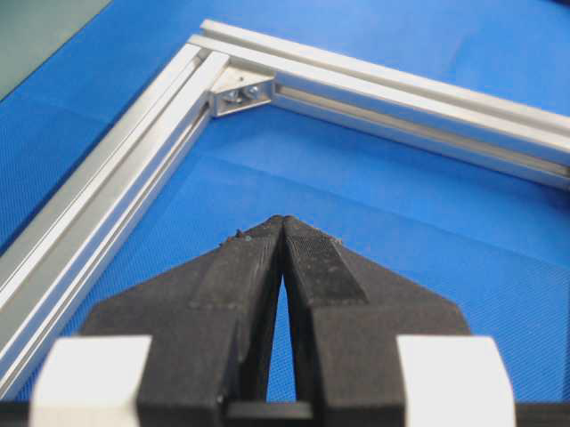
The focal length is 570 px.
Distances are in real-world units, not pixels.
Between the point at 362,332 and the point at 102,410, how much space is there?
3.3 cm

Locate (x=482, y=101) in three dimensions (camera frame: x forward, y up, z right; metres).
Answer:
(0.307, 0.059, 0.112)

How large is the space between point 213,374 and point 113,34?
0.355 m

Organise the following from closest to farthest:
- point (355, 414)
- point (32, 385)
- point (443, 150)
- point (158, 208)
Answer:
1. point (355, 414)
2. point (32, 385)
3. point (158, 208)
4. point (443, 150)

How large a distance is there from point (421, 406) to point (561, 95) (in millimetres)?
357

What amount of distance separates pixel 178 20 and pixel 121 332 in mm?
355

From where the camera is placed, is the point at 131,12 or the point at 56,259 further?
the point at 131,12

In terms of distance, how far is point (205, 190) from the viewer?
295 millimetres

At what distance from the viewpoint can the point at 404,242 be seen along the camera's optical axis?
0.281m

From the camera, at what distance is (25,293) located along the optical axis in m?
0.229

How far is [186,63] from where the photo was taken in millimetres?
323

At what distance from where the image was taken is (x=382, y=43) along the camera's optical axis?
38.8cm

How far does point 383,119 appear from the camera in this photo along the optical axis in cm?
31.9

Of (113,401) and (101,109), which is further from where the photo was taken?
(101,109)

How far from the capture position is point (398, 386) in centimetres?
6.5

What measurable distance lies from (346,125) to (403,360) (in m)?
0.270

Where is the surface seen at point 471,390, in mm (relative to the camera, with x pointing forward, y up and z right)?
(64, -21, 22)

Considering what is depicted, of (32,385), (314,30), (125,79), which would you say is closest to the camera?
(32,385)

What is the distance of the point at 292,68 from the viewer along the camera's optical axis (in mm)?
318

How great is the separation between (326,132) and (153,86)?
0.329 feet

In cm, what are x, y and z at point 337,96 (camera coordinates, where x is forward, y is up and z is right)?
(31.9, 6.4, 3.5)

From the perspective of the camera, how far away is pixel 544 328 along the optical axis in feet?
0.836

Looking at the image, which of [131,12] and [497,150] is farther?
[131,12]
